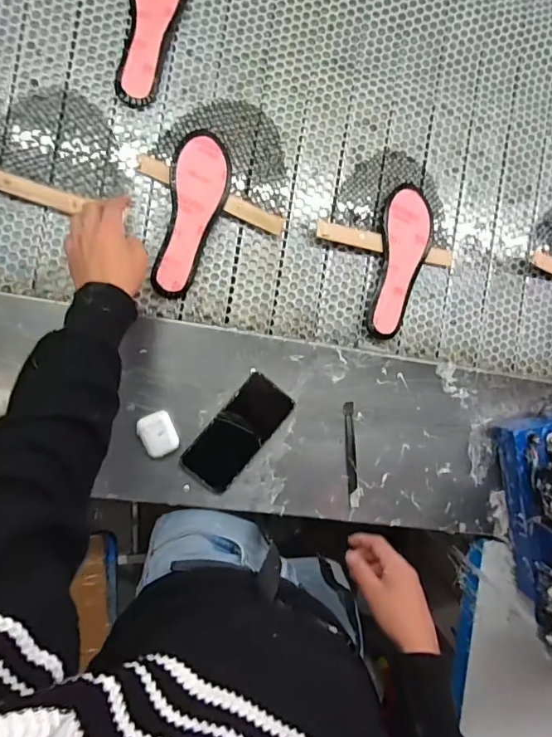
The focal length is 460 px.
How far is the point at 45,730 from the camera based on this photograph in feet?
0.55

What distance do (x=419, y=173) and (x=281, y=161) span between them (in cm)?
21.6

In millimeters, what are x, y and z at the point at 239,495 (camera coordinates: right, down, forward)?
(-49, 172, 655)

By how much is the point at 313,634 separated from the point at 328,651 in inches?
0.85

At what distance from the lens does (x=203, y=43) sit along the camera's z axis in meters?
0.63

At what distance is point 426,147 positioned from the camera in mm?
684

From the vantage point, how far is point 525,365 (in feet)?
2.35

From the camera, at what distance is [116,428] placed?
63.7cm

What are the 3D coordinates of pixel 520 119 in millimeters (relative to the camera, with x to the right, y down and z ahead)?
(390, -398, 694)

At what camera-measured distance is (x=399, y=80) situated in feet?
2.20

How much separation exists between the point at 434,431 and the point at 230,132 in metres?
0.53

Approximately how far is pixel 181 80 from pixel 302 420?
0.51 m

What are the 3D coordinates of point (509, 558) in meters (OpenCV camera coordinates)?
(0.362, 0.289, 0.717)

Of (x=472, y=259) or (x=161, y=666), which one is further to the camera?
(x=472, y=259)

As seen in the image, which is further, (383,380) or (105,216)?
(383,380)

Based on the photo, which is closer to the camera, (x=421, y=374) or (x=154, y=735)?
(x=154, y=735)

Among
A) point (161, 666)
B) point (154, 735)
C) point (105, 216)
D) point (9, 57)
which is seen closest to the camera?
point (154, 735)

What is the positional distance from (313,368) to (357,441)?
4.88 inches

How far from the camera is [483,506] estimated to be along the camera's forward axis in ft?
2.33

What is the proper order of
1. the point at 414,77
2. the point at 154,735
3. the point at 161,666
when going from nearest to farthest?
the point at 154,735, the point at 161,666, the point at 414,77

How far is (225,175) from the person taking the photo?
2.069 ft

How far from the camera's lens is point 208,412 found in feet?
2.14

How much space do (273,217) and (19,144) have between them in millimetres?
352
